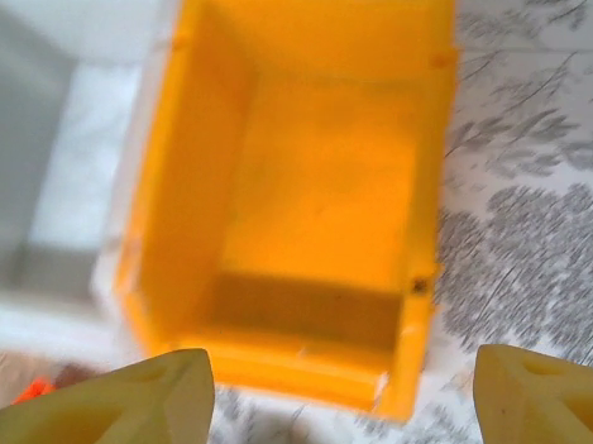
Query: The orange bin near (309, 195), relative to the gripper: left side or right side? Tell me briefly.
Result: Easy: left.
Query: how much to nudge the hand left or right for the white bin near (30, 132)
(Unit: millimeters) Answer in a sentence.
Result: It's 176 mm to the left.
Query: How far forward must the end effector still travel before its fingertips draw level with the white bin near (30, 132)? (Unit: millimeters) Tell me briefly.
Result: Approx. 199 mm.
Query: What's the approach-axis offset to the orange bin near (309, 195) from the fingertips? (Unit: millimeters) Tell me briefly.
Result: 171 mm more.
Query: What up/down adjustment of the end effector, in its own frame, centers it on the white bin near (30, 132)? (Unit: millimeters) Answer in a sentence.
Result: For the arm to point straight at the white bin near (30, 132), its up/down shift in the gripper's own frame is 22 mm down.
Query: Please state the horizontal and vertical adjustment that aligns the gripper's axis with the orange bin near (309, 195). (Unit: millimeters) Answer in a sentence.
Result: Shift 15 mm to the left and 49 mm down.
